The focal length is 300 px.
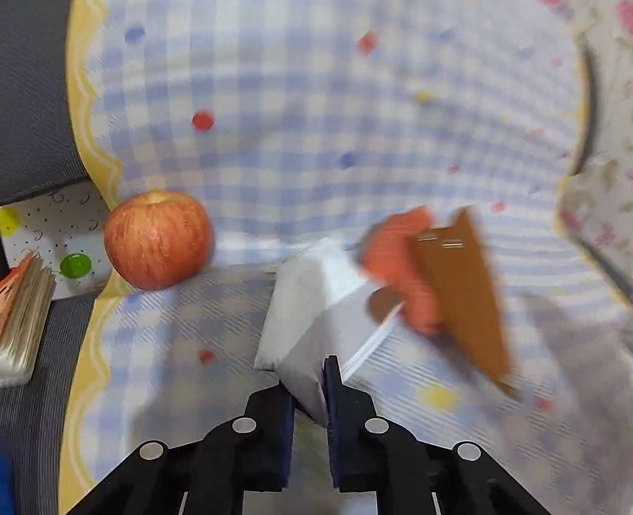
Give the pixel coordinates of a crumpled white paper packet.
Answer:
(306,320)

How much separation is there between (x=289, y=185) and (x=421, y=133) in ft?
0.422

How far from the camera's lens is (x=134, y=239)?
168 mm

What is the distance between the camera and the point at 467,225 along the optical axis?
0.641ft

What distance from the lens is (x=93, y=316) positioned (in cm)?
17.0

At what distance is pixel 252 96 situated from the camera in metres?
0.178

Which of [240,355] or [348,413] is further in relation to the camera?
[240,355]

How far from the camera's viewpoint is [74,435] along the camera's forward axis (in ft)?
0.333

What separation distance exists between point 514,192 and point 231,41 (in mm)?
355

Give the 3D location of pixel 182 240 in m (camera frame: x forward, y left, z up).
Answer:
(0.188, 0.089, 0.013)

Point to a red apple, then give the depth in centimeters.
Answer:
(159, 241), 17.5 centimeters

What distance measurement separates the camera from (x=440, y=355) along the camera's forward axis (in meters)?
0.157

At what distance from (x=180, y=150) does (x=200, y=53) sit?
0.071m

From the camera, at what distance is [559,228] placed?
0.360 m

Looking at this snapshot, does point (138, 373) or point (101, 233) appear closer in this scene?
point (138, 373)

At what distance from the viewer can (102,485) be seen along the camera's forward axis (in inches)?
1.61

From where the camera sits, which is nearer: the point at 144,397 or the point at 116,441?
the point at 116,441

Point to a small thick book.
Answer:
(8, 320)

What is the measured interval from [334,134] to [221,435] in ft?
0.683

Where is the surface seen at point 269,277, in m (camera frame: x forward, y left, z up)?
(0.210, 0.033, -0.014)
